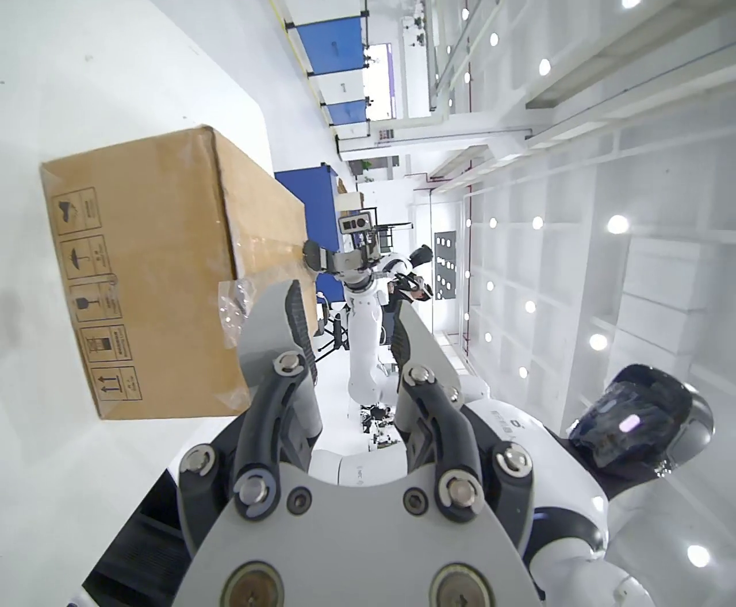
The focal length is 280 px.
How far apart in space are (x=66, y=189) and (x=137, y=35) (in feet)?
0.906

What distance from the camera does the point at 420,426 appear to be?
84mm

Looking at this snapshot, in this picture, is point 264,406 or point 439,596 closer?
point 439,596

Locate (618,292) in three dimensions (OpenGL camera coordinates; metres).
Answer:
(3.423, 0.230, -3.413)

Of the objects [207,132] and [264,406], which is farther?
[207,132]

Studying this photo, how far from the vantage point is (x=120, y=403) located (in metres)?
0.243

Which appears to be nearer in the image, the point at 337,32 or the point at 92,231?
the point at 92,231

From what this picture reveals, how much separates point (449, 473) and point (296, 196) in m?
1.324

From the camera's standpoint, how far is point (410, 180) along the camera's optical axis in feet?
22.307

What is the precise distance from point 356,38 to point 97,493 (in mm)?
5410

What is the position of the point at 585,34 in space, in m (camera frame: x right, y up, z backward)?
(2.694, 3.248, -2.825)

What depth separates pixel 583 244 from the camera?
3813 mm

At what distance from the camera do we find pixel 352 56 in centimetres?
409.3

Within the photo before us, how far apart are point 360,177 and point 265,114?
15.089ft

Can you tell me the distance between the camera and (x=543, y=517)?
1.175 feet

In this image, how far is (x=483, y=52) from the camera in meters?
4.890

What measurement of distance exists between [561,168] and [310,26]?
4.170 m

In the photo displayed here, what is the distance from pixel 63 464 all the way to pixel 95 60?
40.1cm

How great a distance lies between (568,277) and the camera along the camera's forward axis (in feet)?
13.565

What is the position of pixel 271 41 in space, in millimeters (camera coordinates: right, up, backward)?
(-973, 3048, -2926)

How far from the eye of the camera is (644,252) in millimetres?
2962

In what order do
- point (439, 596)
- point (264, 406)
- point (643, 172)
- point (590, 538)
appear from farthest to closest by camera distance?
point (643, 172)
point (590, 538)
point (264, 406)
point (439, 596)

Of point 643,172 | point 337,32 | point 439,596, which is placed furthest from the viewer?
point 337,32
